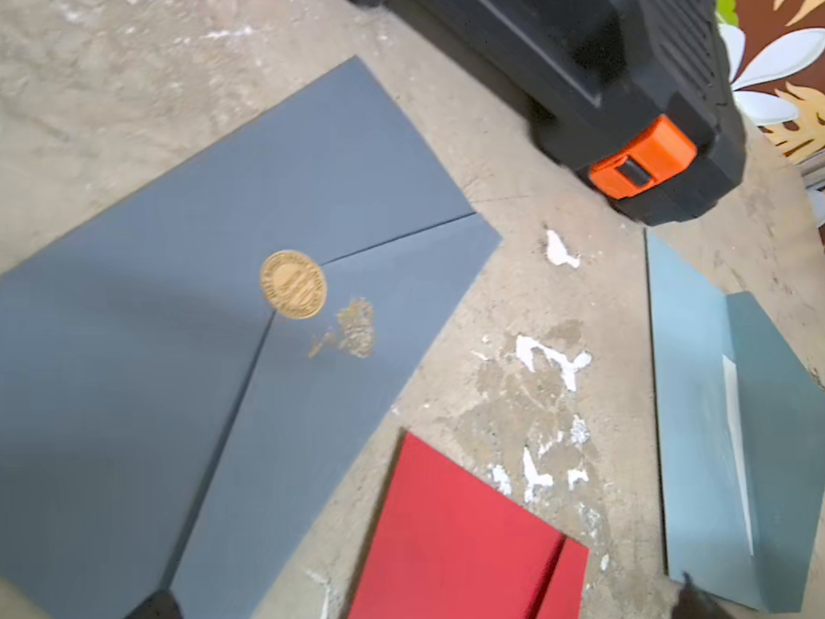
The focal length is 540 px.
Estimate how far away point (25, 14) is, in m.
0.168
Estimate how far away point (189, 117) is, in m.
0.192
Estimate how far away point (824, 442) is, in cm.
34.6
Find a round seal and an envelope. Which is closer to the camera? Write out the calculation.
Round seal: pixel (292, 277), depth ≈ 19.6 cm
Envelope: pixel (121, 428), depth ≈ 14.9 cm
Compare the depths: 14.9 < 19.6
Answer: envelope
